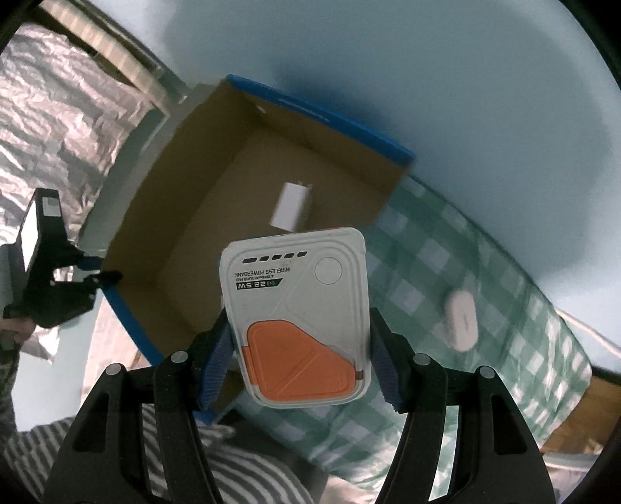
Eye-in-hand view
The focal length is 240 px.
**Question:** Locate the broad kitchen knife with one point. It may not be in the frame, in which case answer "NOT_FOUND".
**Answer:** NOT_FOUND

**Question:** camera to the surface at <250, 154> distance pls
**Answer:** ~12.2 inches.

